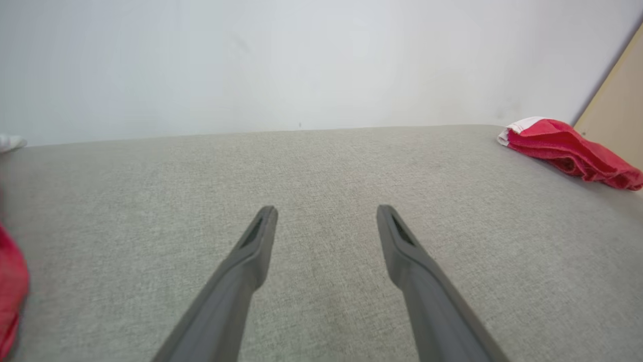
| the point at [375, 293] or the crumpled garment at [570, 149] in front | The point at [375, 293] |
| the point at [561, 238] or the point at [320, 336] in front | The point at [320, 336] |
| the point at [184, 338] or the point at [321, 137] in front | The point at [184, 338] |
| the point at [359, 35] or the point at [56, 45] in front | The point at [56, 45] |
